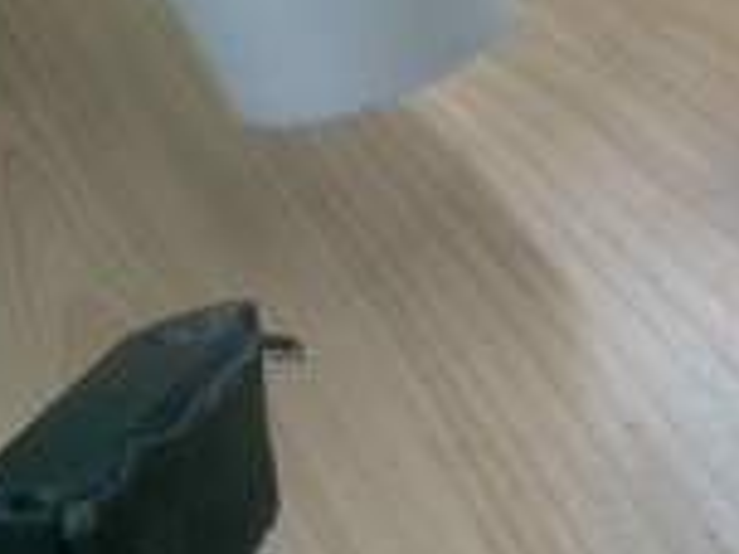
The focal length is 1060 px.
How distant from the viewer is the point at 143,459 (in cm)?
7.5

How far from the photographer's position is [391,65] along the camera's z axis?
177 mm

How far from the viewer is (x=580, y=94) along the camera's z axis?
9.49 inches

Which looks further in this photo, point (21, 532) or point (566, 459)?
point (566, 459)

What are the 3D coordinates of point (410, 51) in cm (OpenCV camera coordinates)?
(0.8, -3.7, 17.6)

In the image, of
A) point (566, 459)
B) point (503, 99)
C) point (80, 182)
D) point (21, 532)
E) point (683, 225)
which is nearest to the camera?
point (21, 532)

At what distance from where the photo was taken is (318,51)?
0.577ft

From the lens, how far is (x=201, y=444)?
0.08 meters

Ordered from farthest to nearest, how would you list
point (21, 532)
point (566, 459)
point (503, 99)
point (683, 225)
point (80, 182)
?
point (80, 182) → point (503, 99) → point (683, 225) → point (566, 459) → point (21, 532)

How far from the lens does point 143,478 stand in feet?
0.24

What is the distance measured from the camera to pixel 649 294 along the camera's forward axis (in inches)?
8.07

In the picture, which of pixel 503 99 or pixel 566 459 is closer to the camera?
pixel 566 459

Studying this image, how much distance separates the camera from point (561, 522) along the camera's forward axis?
185mm

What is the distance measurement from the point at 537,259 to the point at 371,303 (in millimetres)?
36

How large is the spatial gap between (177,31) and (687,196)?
0.503 ft

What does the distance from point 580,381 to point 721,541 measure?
0.04m

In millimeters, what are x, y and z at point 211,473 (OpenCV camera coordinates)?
(-12, 15, 84)

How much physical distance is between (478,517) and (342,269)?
68 mm

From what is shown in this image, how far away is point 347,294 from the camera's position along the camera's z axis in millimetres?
231

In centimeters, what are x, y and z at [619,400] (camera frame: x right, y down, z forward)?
(4.7, 2.3, 19.4)

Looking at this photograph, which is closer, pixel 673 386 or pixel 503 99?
pixel 673 386
